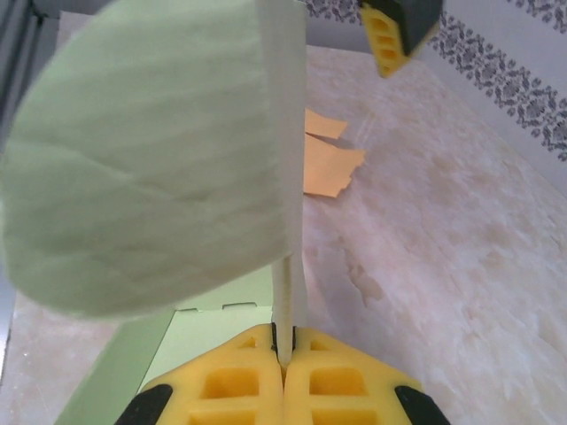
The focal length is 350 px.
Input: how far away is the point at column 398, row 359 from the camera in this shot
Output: I'd estimate 28.5 cm.
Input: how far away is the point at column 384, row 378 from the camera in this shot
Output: I'd estimate 6.5 cm.
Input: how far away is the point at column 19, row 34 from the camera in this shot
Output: I'd estimate 45.3 cm.
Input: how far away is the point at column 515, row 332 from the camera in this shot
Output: I'd estimate 33.6 cm.
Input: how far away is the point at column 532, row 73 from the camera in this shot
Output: I'd estimate 57.2 cm.
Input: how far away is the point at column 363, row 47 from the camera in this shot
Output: I'd estimate 77.6 cm.
